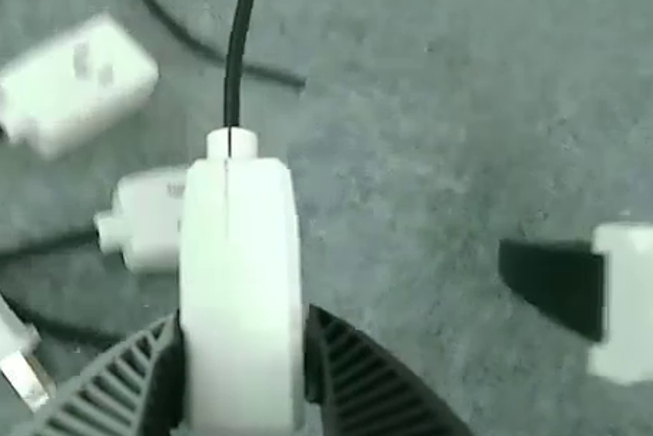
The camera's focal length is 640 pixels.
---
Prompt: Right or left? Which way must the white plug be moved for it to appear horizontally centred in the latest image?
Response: right

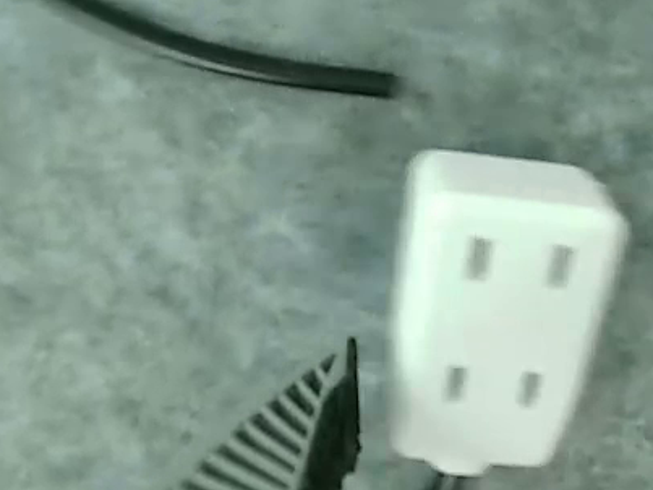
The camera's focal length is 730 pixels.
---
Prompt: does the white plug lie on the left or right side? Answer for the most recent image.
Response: right

